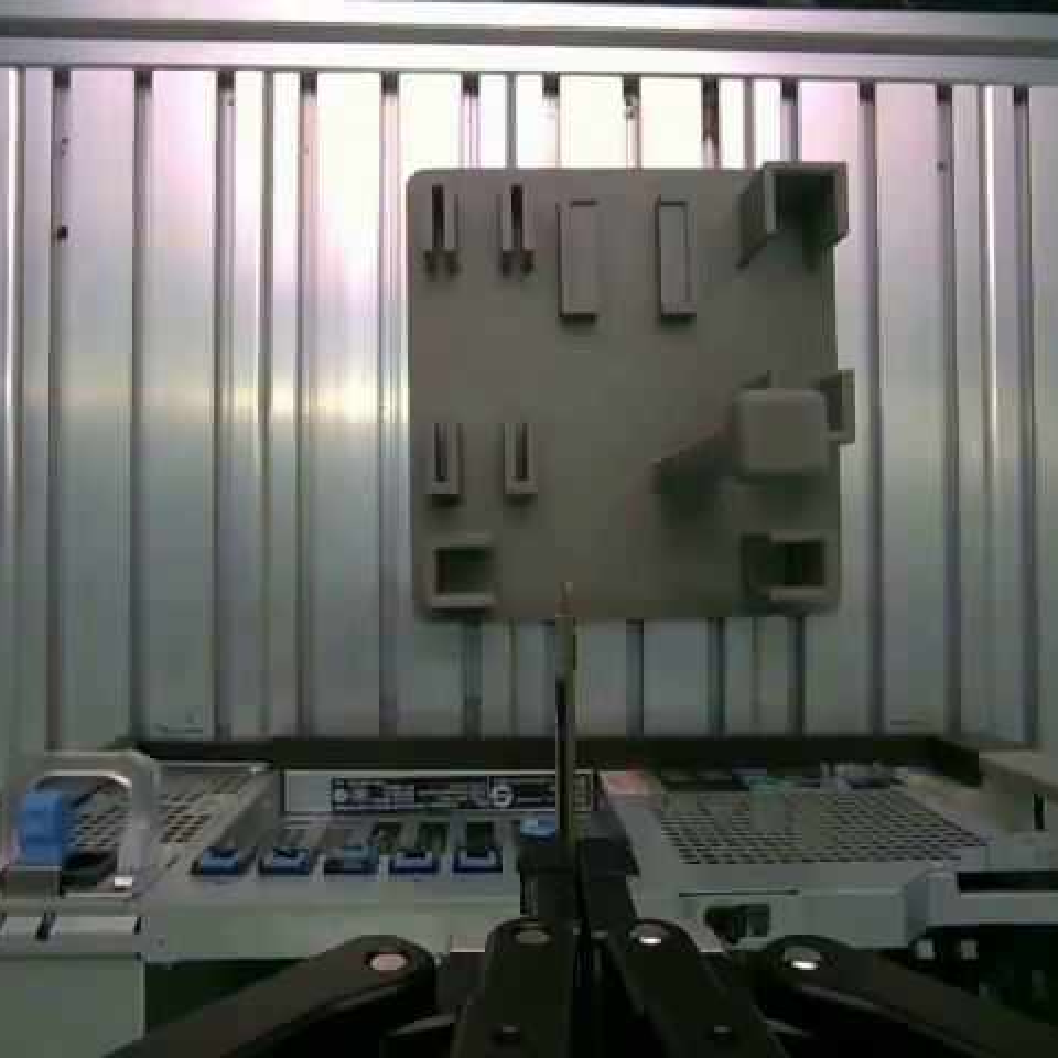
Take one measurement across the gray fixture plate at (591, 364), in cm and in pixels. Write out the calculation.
Actual size ≈ 21.7 cm
Opposite edges: (625, 169), (634, 619)
Size in pixels = sqrt((634 - 625)^2 + (619 - 169)^2) = 450 px
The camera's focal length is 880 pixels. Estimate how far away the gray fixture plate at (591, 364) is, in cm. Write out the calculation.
Distance from the camera = focal length * actual size / size in pixels = 880 * 21.7 / 450 = 42.4 cm
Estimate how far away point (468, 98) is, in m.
0.432
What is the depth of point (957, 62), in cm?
43.6
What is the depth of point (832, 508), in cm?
42.3
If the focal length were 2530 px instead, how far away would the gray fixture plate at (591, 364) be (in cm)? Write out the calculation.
Distance from the camera = focal length * actual size / size in pixels = 2530 * 21.7 / 450 = 122.0 cm
